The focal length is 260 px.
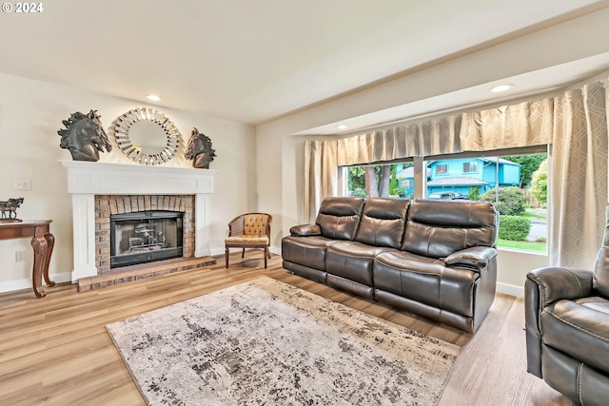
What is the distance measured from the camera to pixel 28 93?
9.61 ft

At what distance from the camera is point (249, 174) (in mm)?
5016

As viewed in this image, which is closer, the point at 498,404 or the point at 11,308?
the point at 498,404

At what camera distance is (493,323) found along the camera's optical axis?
218 cm

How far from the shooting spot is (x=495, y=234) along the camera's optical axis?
2.49 metres

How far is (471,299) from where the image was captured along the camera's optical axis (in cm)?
197

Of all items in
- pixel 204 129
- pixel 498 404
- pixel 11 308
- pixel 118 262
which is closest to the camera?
pixel 498 404

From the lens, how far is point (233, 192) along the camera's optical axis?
4.78 m

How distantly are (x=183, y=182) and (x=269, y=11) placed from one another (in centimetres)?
287

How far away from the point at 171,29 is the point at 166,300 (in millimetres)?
2460

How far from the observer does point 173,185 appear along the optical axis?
12.7ft

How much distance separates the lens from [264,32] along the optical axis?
2.06 m

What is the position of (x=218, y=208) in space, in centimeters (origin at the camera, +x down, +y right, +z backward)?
(10, -153, -459)

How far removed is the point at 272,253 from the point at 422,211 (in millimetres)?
2752

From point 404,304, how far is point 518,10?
241 centimetres

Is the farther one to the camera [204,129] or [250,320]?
[204,129]

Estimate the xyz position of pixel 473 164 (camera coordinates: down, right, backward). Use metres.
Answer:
(-0.46, 2.05, -3.14)

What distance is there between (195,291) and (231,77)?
242cm

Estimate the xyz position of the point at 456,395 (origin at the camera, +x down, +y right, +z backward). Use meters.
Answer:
(1.04, 0.82, -1.40)

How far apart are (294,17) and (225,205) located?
3.41m

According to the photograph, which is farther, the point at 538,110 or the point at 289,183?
the point at 289,183

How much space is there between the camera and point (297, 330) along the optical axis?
2.05 meters

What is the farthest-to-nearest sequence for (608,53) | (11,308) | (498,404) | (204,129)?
(204,129)
(11,308)
(608,53)
(498,404)
